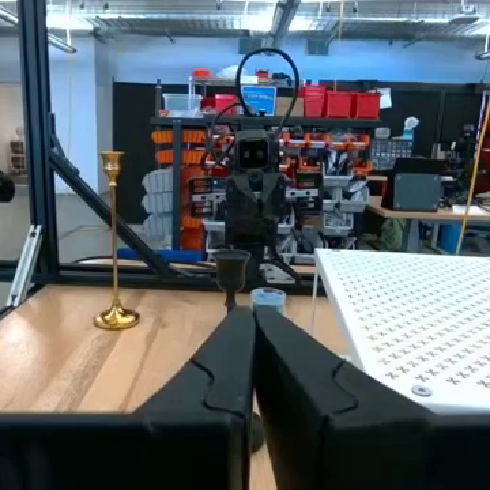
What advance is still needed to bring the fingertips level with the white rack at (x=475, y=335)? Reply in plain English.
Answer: The white rack at (x=475, y=335) is 15.9 centimeters ahead.
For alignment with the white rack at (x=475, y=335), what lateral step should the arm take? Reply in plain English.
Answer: That's 16.8 centimeters right.
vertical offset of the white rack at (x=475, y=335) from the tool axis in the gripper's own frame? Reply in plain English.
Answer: Shift 10.2 centimeters down to line up.
